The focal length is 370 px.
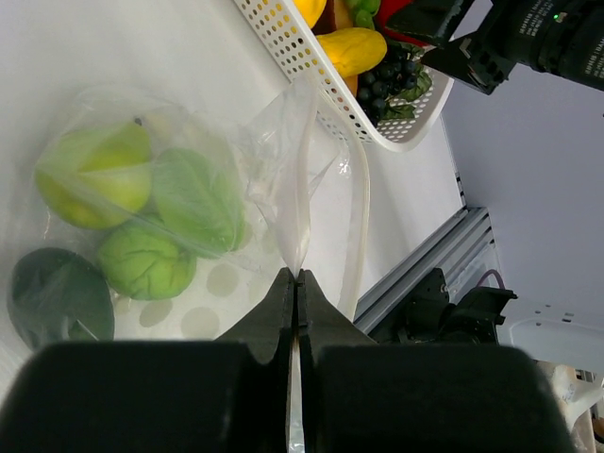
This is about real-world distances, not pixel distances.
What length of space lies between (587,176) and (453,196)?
206 millimetres

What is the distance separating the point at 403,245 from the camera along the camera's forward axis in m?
0.57

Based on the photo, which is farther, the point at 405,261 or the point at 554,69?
the point at 405,261

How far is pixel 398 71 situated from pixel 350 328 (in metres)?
0.45

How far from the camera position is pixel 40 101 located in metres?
0.28

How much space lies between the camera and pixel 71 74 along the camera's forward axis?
11.37 inches

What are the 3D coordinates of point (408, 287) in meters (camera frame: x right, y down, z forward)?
(0.157, 0.086, 0.552)

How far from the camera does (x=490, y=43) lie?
0.31 meters

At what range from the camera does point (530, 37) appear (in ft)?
0.94

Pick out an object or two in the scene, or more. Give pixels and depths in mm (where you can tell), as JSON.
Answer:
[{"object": "yellow-green pear", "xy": [90, 174], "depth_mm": 249}, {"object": "zipper", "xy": [363, 202]}]

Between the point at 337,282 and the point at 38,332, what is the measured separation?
0.32 metres

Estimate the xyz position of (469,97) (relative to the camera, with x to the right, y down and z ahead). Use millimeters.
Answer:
(296, -236, 651)

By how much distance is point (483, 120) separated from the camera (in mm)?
656

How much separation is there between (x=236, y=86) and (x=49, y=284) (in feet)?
0.82

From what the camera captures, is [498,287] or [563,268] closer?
[563,268]

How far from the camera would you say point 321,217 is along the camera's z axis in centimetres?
45.8

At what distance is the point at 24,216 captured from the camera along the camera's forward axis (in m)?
0.27

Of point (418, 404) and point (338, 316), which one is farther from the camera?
point (338, 316)
